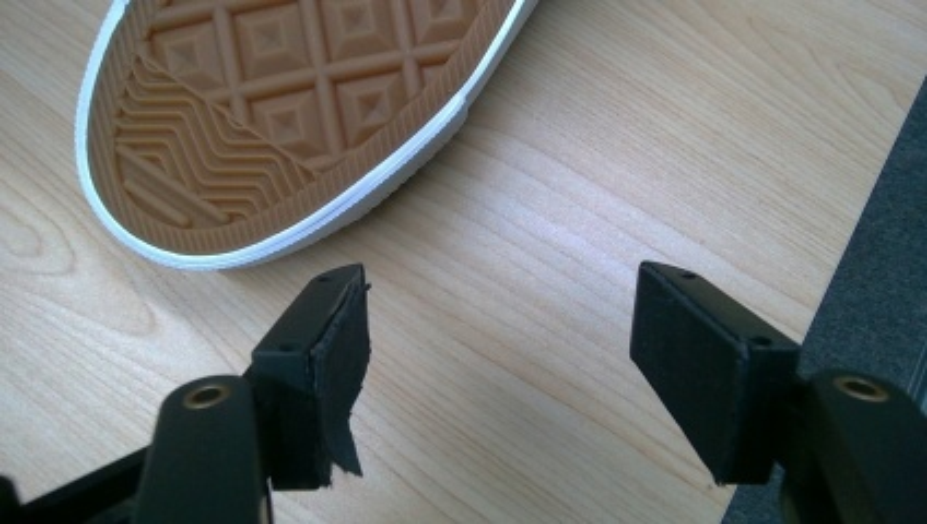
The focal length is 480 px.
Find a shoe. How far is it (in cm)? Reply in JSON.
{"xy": [267, 108], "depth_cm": 13.0}
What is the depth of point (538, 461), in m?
0.15
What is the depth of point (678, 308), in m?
0.09
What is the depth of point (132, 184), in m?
0.13
